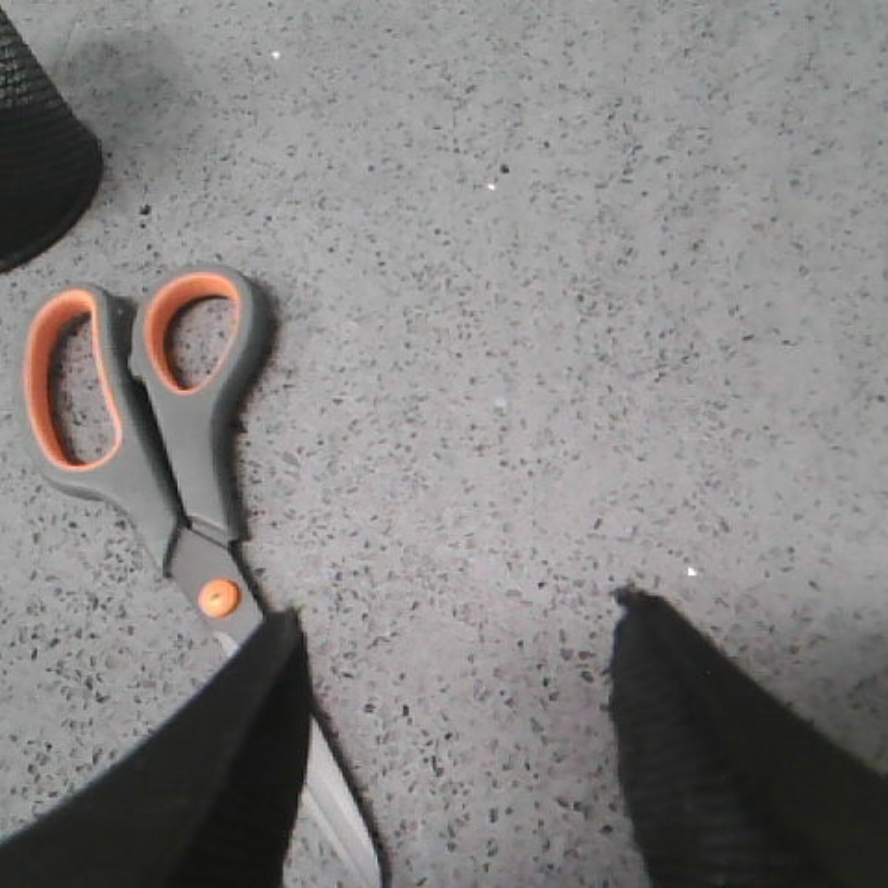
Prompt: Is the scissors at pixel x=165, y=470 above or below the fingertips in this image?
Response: In the image, the scissors at pixel x=165, y=470 is above the fingertips.

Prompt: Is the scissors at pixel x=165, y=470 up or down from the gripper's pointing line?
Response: It's down in the gripper's frame.

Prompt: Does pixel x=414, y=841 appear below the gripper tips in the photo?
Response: Yes.

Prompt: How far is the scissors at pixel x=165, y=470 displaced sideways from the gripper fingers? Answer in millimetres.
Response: Looks like 83 mm left.

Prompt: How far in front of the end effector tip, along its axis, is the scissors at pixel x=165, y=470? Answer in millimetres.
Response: 136 mm forward.

